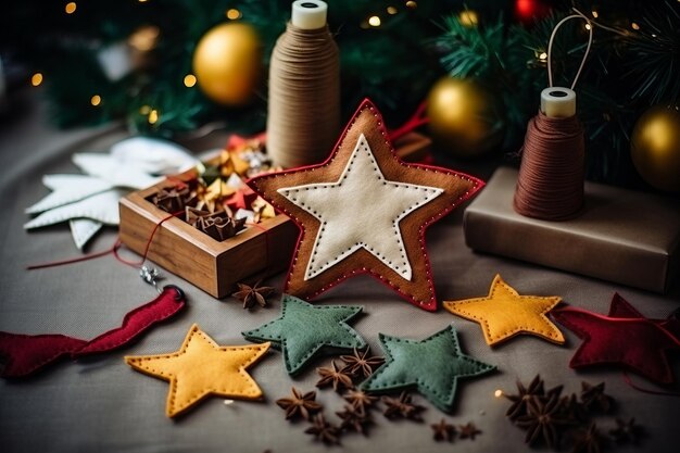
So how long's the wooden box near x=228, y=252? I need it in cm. 22.1
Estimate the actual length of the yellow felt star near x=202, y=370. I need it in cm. 9.1
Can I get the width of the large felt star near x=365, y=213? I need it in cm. 15.7
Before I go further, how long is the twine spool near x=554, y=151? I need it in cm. 14.5
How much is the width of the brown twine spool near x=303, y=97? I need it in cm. 5.2
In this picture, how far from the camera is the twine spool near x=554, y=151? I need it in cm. 92.7
